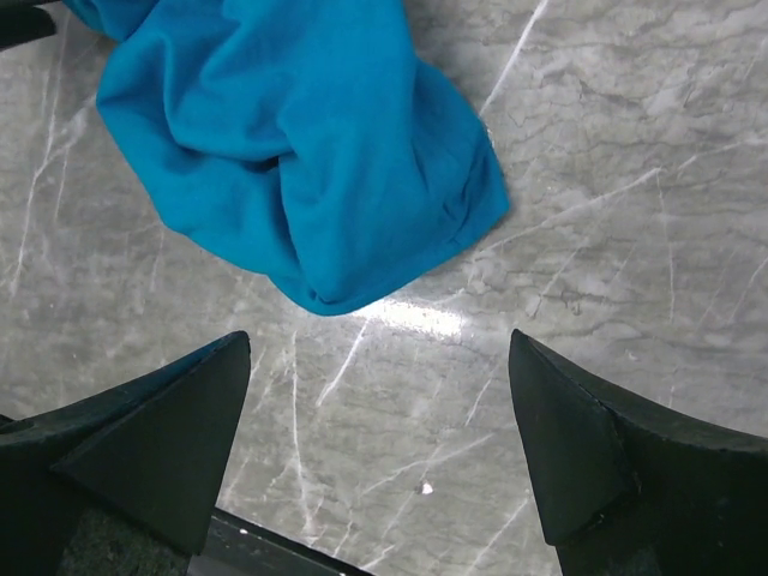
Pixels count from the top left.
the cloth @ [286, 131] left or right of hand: Left.
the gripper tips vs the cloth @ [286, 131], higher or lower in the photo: Lower.
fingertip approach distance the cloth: 11 cm.
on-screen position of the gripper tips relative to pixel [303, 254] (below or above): Below.
